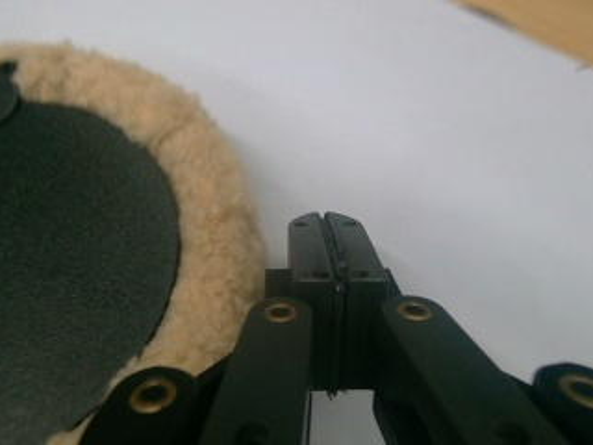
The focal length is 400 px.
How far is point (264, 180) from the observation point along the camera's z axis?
0.458 ft

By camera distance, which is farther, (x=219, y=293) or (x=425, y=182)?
(x=425, y=182)

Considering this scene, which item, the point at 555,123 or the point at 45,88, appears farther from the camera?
the point at 555,123

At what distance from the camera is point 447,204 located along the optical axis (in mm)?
144

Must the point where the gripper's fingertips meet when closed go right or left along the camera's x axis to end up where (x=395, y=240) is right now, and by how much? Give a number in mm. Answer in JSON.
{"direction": "right", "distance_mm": 27}

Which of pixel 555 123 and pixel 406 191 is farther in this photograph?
pixel 555 123

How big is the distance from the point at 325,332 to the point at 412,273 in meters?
0.062

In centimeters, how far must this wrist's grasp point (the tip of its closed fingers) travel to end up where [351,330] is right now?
3.8

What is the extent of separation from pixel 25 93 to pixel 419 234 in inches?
5.14

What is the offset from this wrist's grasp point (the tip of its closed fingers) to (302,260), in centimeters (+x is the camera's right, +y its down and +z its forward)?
(-0.5, 0.1, -3.0)

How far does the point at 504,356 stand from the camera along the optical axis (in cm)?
12.2

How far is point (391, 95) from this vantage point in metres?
0.165

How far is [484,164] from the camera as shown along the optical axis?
155 millimetres

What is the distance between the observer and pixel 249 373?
0.185 feet

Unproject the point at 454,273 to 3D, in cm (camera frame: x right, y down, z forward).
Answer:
(5.2, 1.7, 13.3)

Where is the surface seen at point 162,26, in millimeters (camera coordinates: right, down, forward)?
(-56, -82, 167)

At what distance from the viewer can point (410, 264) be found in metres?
0.132

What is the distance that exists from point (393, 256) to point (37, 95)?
0.120m

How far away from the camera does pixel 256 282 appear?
0.093 meters

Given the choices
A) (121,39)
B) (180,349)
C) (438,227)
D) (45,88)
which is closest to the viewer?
(180,349)

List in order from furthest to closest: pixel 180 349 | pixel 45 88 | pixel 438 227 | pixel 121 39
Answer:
pixel 121 39, pixel 438 227, pixel 45 88, pixel 180 349

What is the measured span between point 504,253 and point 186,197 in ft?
0.351

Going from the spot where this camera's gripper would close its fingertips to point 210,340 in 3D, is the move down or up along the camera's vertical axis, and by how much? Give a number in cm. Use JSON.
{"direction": "down", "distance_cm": 1.9}

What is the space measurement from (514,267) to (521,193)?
3.1 centimetres

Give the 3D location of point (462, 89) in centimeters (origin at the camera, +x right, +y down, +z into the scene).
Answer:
(7.0, -5.6, 17.1)

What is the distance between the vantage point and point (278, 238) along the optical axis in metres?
0.117

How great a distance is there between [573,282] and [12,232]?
16.7 cm
